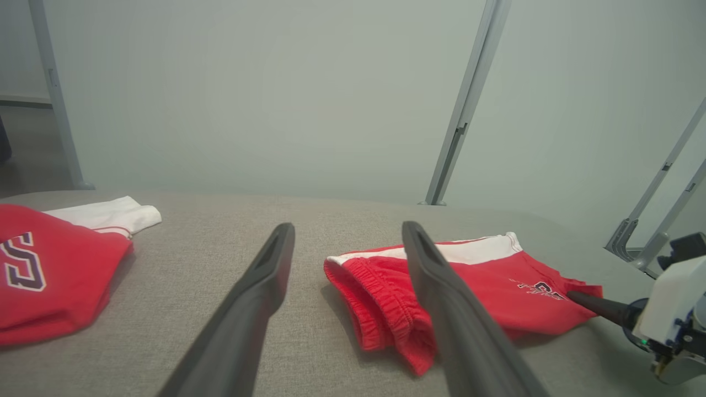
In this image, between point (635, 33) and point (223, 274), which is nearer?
point (223, 274)

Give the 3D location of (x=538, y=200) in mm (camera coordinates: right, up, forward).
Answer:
(691, 40, 1003)

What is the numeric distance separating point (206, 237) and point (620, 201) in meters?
1.48

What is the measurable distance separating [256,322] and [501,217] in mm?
596

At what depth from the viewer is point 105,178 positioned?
2.147 ft

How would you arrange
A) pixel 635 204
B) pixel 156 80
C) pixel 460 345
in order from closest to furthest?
pixel 460 345 → pixel 156 80 → pixel 635 204

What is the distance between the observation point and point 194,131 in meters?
0.65

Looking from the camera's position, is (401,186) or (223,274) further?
(401,186)

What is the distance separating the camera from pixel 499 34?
0.69 m

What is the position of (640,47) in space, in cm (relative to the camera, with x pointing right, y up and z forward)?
(87.1, 50.0, 76.2)

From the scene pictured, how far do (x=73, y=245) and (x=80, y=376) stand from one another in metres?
0.12

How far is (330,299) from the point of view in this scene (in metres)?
0.27

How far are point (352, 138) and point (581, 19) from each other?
70.3cm

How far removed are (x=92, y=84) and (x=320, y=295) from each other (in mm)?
702

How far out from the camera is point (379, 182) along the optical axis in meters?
0.83

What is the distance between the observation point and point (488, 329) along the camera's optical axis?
0.06 metres

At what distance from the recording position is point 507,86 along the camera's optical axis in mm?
766

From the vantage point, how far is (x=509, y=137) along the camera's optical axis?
2.788ft

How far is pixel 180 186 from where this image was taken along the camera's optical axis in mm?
697

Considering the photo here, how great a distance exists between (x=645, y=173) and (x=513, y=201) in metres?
0.59

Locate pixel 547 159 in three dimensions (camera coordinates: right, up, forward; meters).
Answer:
(0.662, 0.176, 0.914)

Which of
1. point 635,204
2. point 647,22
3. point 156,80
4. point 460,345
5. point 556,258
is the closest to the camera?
point 460,345

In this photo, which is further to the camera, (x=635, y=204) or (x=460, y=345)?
(x=635, y=204)
